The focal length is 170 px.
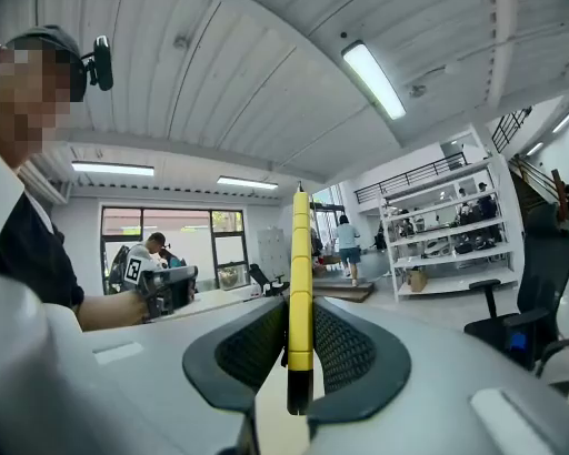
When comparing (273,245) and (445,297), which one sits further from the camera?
(273,245)

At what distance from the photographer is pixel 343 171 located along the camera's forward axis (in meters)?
3.439

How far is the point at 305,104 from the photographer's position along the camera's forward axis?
168.3 cm

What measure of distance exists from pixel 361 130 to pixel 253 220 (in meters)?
3.572

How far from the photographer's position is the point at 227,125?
1865 mm

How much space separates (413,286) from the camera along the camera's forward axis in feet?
7.065

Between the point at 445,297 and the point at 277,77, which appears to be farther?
the point at 445,297

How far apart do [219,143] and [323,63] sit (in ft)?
5.690

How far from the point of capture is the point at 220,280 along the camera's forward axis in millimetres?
4159

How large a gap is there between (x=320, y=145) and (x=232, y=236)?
3.294 metres

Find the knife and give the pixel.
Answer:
[300,280]

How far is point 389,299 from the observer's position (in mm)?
2511

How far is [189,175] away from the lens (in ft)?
9.795

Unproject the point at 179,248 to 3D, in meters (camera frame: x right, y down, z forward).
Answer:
(-2.516, 0.515, 3.708)

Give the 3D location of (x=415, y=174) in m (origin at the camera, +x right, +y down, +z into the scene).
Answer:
(5.880, -2.329, 6.094)

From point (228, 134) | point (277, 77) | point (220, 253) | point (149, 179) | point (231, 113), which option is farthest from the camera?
point (220, 253)

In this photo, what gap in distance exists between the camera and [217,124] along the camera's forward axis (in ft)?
5.939

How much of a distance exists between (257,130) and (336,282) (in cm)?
359.4
